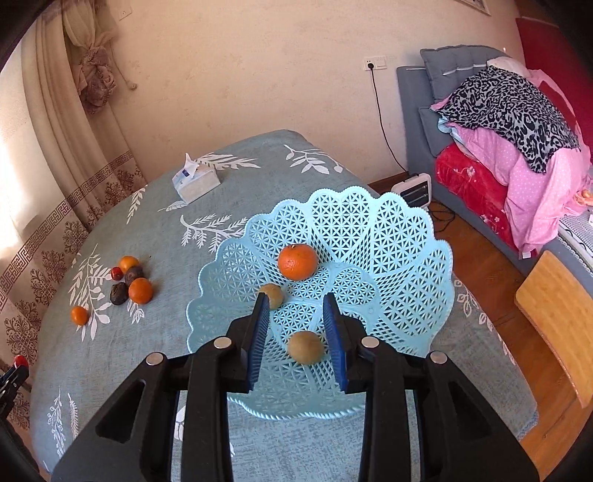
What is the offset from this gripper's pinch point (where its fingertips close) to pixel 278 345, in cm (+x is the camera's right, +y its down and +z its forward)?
(-1.5, 5.1, 5.4)

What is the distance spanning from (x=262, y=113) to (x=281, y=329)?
126.5 centimetres

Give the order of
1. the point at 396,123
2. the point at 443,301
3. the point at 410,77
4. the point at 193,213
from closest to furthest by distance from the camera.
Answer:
1. the point at 443,301
2. the point at 193,213
3. the point at 410,77
4. the point at 396,123

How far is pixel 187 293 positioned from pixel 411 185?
130.8 cm

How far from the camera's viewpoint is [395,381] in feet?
0.182

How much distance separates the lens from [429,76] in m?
0.997

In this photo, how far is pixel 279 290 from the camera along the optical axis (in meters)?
0.214

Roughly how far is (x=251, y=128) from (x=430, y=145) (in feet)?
3.795

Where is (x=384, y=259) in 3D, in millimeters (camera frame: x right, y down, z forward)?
(85, 15, 203)

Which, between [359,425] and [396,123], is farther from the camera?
[396,123]

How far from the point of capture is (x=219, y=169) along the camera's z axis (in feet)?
1.800

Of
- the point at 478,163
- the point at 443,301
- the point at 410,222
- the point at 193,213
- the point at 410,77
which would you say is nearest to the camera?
the point at 443,301

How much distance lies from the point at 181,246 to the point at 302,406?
1.064 feet

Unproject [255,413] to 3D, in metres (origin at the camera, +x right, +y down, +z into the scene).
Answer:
(-0.020, 0.088, 0.094)

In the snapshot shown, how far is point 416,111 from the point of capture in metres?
1.190

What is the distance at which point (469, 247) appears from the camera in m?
1.000

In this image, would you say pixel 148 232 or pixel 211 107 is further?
pixel 211 107

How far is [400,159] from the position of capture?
1549mm

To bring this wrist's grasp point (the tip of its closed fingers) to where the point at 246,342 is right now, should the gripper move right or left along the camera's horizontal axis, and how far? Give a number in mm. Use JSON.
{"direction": "left", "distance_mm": 19}

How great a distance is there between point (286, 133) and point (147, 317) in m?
0.575

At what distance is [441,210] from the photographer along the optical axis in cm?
127.2

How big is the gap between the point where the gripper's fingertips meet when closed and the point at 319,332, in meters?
0.068

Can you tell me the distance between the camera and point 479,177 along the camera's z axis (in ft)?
3.007

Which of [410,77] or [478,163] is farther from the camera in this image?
[410,77]

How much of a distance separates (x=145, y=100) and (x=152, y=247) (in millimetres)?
1113

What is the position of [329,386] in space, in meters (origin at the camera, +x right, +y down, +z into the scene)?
(0.023, 0.095, 0.128)

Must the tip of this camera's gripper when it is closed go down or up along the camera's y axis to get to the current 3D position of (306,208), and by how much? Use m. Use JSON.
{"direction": "up", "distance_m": 0.076}
